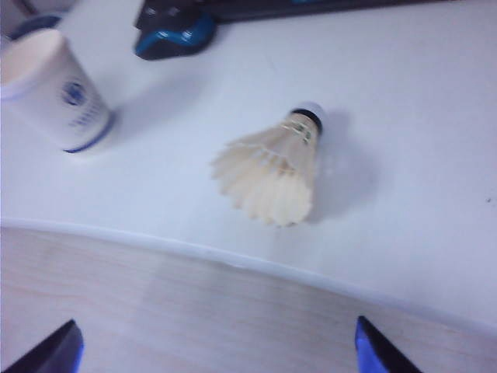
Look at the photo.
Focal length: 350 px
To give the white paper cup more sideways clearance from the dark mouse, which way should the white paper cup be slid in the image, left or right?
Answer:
left
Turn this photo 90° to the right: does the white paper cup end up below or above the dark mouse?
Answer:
above
